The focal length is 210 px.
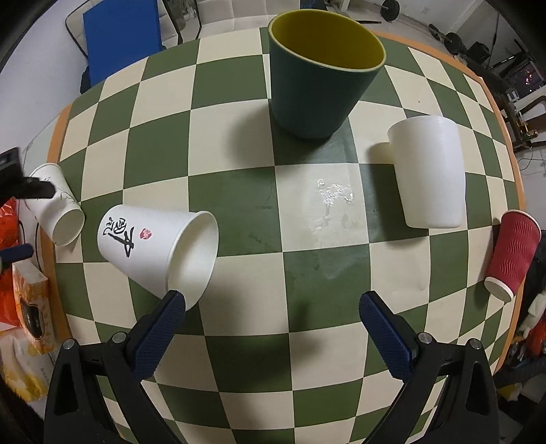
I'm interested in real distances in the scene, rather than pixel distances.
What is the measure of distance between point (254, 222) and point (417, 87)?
284mm

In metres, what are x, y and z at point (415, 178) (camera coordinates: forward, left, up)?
(0.136, -0.113, 0.041)

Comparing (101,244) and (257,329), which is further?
(257,329)

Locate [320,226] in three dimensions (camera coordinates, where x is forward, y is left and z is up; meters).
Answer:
(0.177, -0.040, 0.002)

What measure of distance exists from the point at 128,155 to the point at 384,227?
27.3 centimetres

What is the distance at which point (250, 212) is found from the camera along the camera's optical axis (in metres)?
0.176

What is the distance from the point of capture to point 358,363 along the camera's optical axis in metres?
0.174

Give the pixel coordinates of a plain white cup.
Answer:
[430,174]

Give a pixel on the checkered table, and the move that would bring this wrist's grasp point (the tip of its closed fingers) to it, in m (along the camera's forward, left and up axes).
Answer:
[246,212], offset (0.047, 0.025, 0.051)

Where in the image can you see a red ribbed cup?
(510, 251)

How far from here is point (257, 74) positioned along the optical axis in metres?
0.179

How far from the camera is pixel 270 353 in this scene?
0.173 meters

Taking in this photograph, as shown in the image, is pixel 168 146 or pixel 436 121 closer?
pixel 436 121

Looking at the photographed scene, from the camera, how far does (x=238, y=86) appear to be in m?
0.179

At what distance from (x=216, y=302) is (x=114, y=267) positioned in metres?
0.120

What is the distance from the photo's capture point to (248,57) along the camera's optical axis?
180 mm

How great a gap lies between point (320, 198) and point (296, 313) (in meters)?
0.104

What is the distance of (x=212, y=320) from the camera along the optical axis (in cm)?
17.3

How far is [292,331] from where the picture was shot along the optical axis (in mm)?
174
